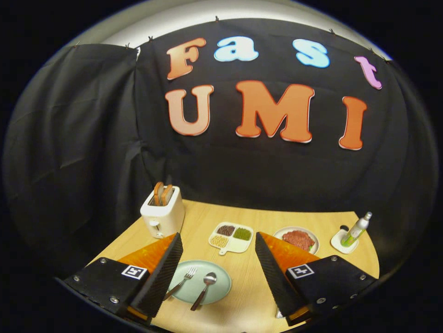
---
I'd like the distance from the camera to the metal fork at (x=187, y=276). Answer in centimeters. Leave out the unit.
35.1
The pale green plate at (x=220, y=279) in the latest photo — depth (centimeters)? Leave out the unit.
34.5
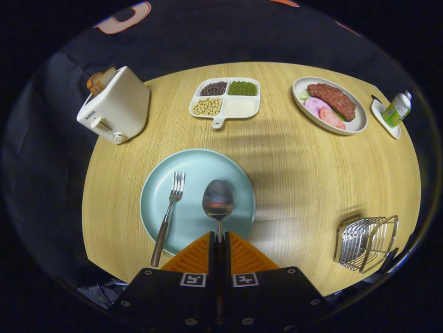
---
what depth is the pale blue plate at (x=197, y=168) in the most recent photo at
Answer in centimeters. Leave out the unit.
28.4
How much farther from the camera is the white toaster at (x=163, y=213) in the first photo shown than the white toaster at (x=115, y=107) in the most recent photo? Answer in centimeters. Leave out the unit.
22.9
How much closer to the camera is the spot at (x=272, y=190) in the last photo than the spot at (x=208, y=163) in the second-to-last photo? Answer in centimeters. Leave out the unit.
61.2
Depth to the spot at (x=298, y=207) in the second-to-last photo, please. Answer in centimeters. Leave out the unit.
75.3
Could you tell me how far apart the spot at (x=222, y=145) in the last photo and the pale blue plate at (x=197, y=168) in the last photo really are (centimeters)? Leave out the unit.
7.3
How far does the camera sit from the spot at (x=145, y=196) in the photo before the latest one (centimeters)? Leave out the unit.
101.0
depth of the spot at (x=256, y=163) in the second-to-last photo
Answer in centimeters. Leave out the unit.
75.3
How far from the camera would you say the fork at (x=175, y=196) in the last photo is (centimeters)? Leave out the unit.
27.2
